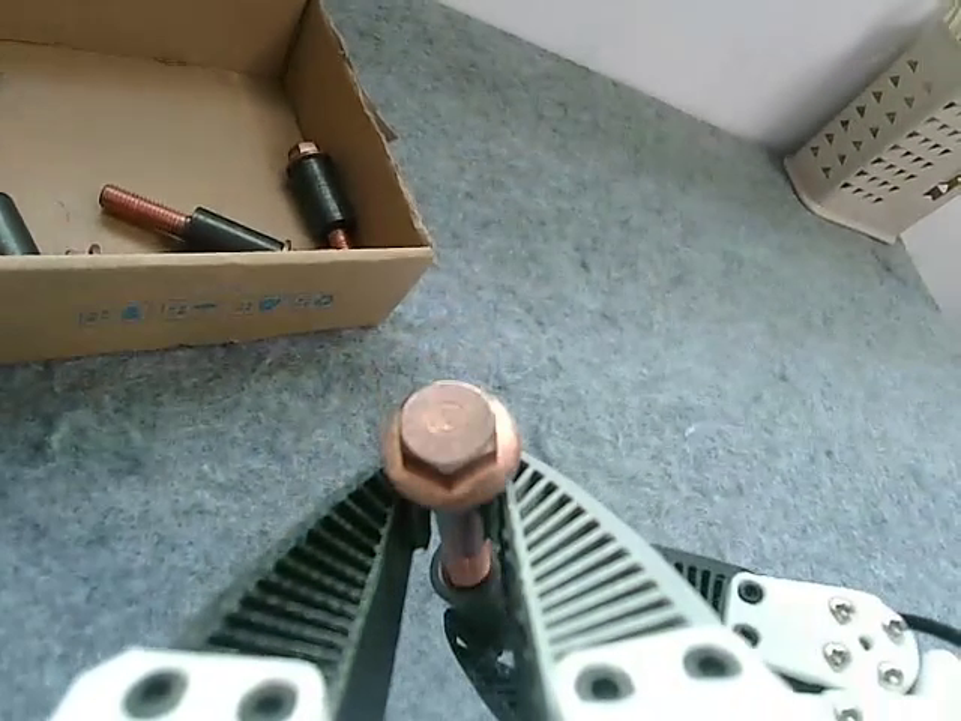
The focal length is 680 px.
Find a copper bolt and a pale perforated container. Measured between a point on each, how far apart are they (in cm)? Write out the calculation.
Copper bolt: at (448, 449), depth: about 10.8 cm
Pale perforated container: at (894, 143), depth: about 57.1 cm
Offset across the image: about 40.4 cm
Depth offset = 57.1 - 10.8 = 46.3 cm
Straight-line distance = sqrt(offset across the image^2 + depth offset^2) = sqrt(40.4^2 + 46.3^2) = 61.4 cm
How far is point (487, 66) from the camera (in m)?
0.447
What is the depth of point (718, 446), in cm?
37.3
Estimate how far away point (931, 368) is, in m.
0.564
